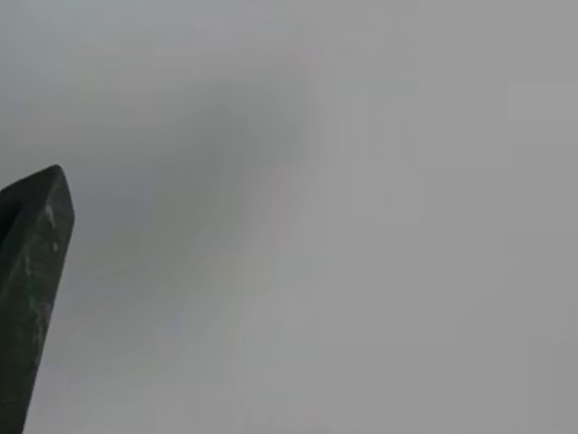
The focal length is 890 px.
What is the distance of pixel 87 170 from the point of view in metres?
0.268

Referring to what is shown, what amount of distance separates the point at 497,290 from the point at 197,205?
93 millimetres

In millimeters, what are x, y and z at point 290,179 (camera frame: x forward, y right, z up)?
(267, 1, 11)

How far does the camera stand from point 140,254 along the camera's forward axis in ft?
0.871

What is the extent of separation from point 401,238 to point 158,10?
0.101m

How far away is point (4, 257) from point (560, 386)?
0.198 m

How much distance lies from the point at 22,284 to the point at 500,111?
193mm

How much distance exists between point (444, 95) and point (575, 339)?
0.083 meters

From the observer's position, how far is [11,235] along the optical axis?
105 mm

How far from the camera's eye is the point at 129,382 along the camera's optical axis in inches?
10.29

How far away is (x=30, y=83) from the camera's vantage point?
0.272 m

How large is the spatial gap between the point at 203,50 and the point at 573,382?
149 millimetres

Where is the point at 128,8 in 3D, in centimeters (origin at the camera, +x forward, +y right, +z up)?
(27.4, -4.9, 6.3)

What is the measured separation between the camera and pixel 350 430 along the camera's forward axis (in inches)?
10.16

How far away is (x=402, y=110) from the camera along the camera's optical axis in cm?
26.8

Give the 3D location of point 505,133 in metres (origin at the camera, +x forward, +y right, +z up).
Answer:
(0.266, 0.066, 0.025)

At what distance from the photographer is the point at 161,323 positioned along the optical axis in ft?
0.863

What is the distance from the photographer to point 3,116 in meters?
0.271
